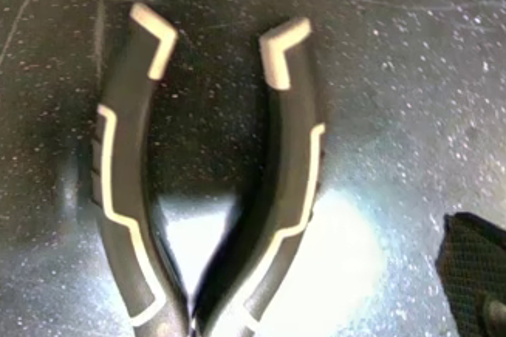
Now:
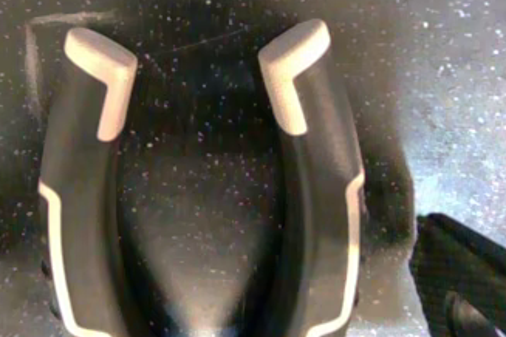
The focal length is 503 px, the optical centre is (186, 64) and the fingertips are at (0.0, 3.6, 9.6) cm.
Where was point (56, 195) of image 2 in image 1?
[114, 114]
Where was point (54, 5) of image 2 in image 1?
out of view
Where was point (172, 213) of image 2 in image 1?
[185, 149]
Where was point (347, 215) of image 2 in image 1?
[310, 151]
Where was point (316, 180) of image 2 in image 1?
[292, 123]
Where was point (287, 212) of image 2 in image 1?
[267, 155]
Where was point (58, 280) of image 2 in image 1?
[104, 178]
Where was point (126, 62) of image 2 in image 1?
[172, 28]
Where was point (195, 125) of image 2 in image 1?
[209, 85]
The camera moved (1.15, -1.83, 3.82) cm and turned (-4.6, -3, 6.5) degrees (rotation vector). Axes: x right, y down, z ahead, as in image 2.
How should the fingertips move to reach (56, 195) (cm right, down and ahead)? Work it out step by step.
In image 1: (114, 114)
Lens distortion: small
Without the rotation = (114, 114) rotated by (4.6, 3, -6.5) degrees = (145, 80)
Shift in y = 80 - 195 = -115 px
Pixels from centre = 80 - 64 = 16 px
Depth = (focal length * move down - pixels from centre * move ahead) / shift = (503 * (-1.83) - 16 * 3.82) / (-115) = (-920.49 - 61.12) / (-115) = -981.61 / (-115) = 8.5 cm
Right of the camera = (x - centre x) * depth / focal length = (56 - 186) * 8.5 / 503 = -2.2 cm
Down from the camera = (y - centre y) * depth / focal length = (195 - 64) * 8.5 / 503 = 2.2 cm
Offset = (right, down, depth) - fingertips = (-2.2, 2.2, 8.5) - (0.0, 3.6, 9.6) = (-2.2, -1.4, -1.1) cm
Is that point where the fingertips would close? maybe
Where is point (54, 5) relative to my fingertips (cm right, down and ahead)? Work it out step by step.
In image 1: out of view, so can't triangulate
Depth ≈ 9.3 cm
Right of the camera = (x - centre x) * depth / focal length = (54 - 186) * 9.3 / 503 = -2.4 cm
Down from the camera = (y - centre y) * depth / focal length = (5 - 64) * 9.3 / 503 = -1.1 cm
Offset = (right, down, depth) - fingertips = (-2.4, -1.1, 9.3) - (0.0, 3.6, 9.6) = (-2.4, -4.7, -0.3) cm
Is that point where the fingertips would close? no
